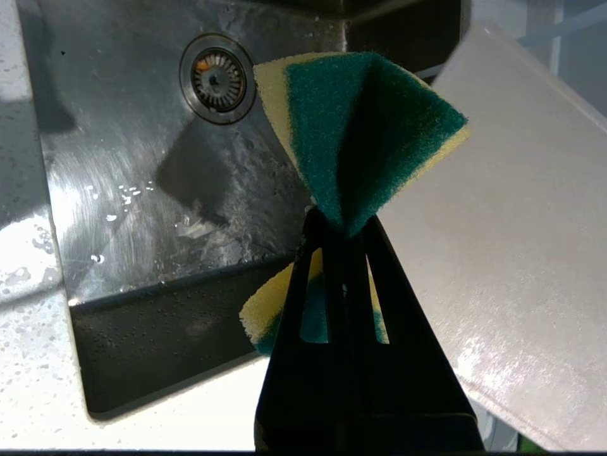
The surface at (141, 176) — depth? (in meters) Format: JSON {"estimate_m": 0.509}
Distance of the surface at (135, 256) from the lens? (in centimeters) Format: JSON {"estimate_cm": 51.4}
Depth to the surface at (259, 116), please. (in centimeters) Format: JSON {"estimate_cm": 60.8}
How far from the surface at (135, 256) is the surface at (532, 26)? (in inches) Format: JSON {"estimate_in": 26.0}
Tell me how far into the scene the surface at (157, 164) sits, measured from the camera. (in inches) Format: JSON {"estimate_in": 20.4}
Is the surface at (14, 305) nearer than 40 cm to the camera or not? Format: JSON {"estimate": true}
